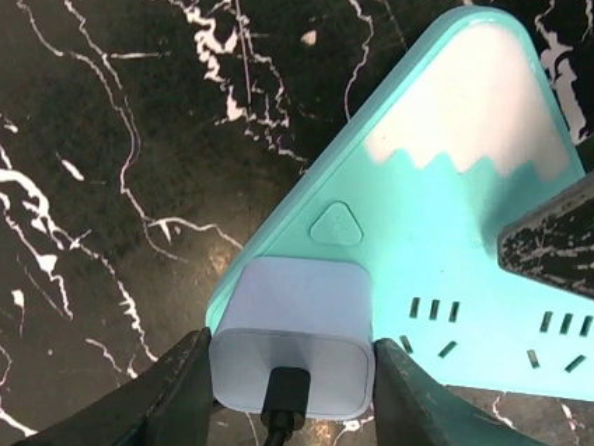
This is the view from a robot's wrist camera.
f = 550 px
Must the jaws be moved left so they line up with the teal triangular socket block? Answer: nope
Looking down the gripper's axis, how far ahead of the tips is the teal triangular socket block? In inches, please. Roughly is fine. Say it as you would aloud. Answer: two inches
